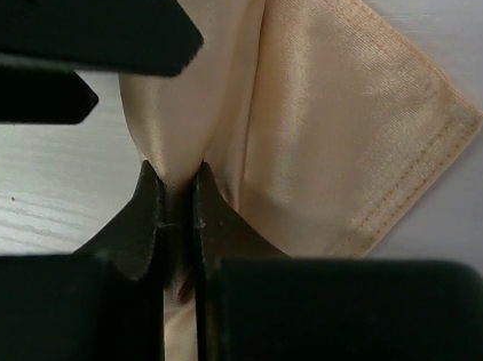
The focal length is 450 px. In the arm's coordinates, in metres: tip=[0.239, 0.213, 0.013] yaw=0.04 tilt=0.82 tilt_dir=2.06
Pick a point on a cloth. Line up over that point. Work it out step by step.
Cloth: pixel (324, 122)
Where the gripper would land: (193, 172)
Gap right in the picture ≈ 0.044 m
Gap up in the picture ≈ 0.020 m
Picture right, in the arm's axes = (cos(yaw), sin(yaw)) = (cos(0.04), sin(0.04)) = (0.999, 0.040)
Picture up, in the arm's axes = (-sin(yaw), cos(yaw)) = (-0.040, 0.999)
Move = gap right * picture right + gap up * picture up = 0.044 * (0.999, 0.040) + 0.020 * (-0.040, 0.999) = (0.043, 0.022) m
Target = tip + move = (0.239, 0.213) + (0.043, 0.022) = (0.282, 0.235) m
Distance to move = sqrt(0.043^2 + 0.022^2) = 0.048 m
Already lined up (within 0.02 m)? 0.048 >= 0.02, so no
